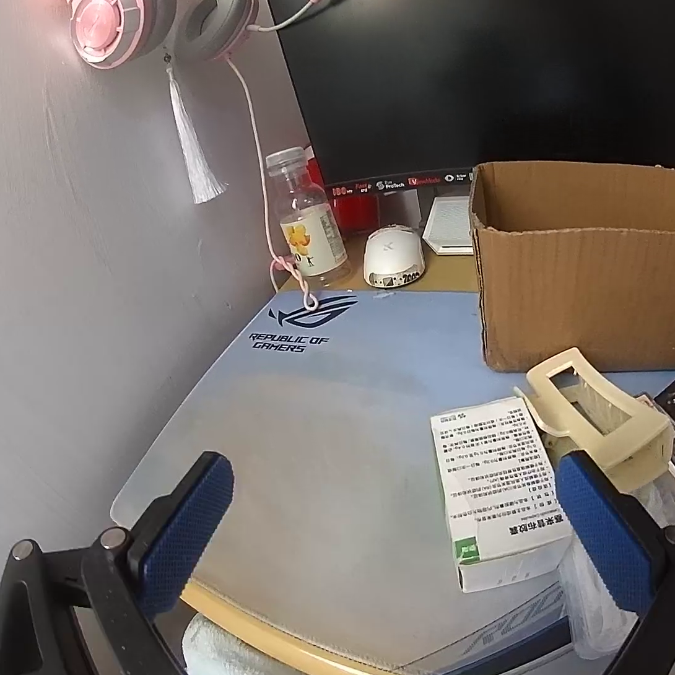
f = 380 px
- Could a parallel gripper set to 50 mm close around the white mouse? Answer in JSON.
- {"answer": false}
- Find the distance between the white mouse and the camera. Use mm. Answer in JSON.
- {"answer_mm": 370}
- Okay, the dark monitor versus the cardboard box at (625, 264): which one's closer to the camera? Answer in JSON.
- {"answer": "cardboard box"}
